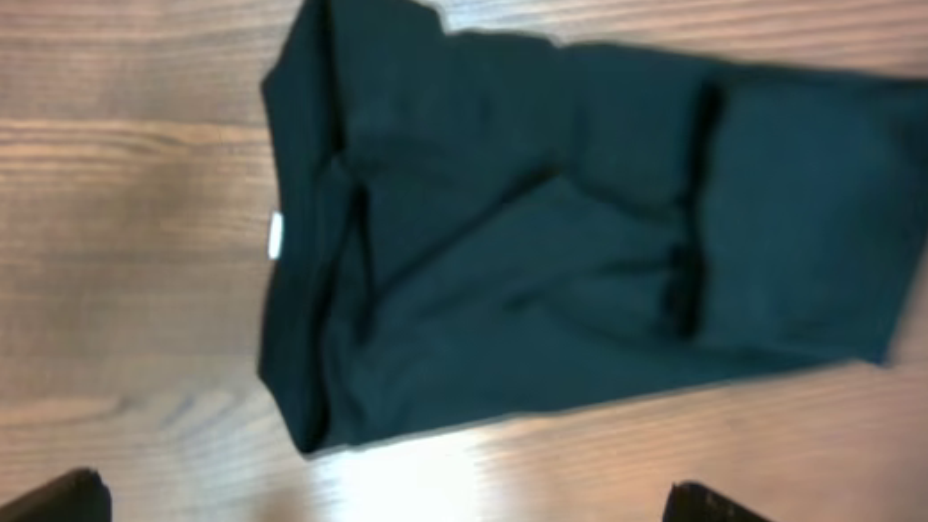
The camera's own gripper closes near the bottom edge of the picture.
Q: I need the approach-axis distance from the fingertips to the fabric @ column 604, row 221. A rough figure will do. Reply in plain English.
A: 25 cm along the approach axis.
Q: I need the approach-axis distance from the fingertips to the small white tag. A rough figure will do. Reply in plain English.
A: 25 cm along the approach axis.
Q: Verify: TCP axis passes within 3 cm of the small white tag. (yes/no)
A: no
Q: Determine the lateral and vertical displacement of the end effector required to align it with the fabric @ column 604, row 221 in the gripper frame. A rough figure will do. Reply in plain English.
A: The gripper should go 13 cm right and 4 cm down.
